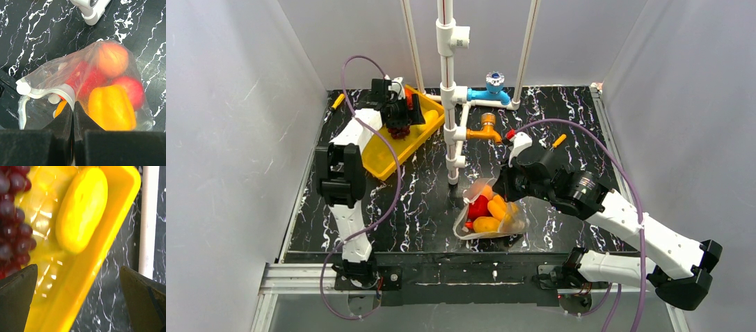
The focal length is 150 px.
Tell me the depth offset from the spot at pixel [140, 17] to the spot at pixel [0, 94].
9.8 centimetres
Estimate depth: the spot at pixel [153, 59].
34.5 centimetres
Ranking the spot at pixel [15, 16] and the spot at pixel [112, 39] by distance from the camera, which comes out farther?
the spot at pixel [15, 16]
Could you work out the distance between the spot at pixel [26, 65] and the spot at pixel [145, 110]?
33.7 centimetres
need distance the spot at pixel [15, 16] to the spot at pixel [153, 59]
40.2 centimetres
